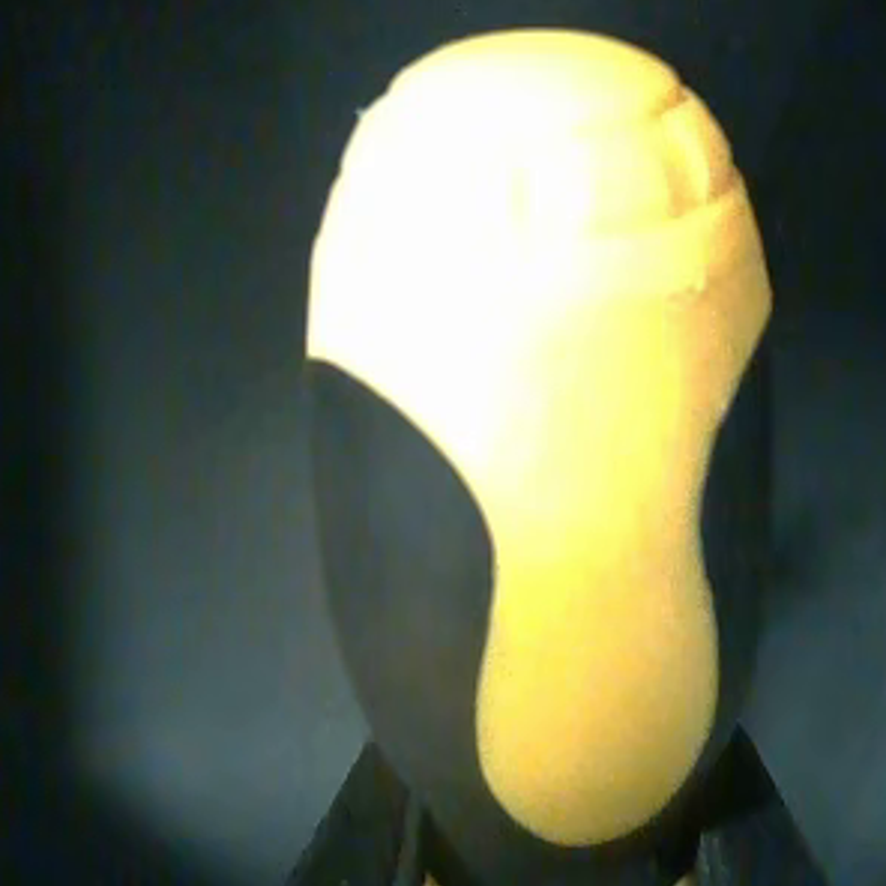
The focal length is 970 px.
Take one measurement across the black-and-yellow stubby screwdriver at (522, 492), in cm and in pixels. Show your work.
Physical size ≈ 3.2 cm
Endpoints: (315, 492), (767, 492)
Apparent size = 767 − 315 = 452 px
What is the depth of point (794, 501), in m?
0.123
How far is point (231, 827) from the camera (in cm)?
12.6
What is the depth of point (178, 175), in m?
0.110
